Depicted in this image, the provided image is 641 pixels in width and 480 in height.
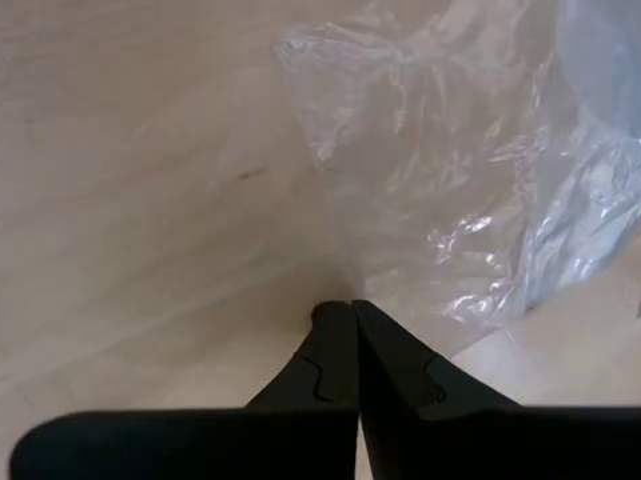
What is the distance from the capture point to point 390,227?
106 millimetres

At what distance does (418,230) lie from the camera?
0.364ft

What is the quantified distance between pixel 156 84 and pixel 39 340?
0.176ft

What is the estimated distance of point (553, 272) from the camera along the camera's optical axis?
0.142 m

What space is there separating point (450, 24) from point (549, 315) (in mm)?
109

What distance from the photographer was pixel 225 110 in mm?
81

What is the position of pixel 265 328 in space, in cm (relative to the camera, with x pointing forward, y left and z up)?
(10.3, 1.3, -2.1)

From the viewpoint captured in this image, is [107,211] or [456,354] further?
[456,354]

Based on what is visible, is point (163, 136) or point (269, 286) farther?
point (269, 286)

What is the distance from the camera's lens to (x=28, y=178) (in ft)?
0.234

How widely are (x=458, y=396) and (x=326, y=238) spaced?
1.96 inches

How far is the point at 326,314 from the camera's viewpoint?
93 millimetres

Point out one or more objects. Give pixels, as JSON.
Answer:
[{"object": "small clear plastic scrap", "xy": [488, 174]}]

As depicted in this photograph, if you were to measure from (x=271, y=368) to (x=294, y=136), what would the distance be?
0.190 ft

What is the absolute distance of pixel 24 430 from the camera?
0.087 meters

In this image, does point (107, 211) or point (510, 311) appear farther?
point (510, 311)

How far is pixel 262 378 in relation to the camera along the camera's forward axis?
109 mm

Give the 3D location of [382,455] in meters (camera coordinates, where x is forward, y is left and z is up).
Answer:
(0.074, -0.011, -0.037)
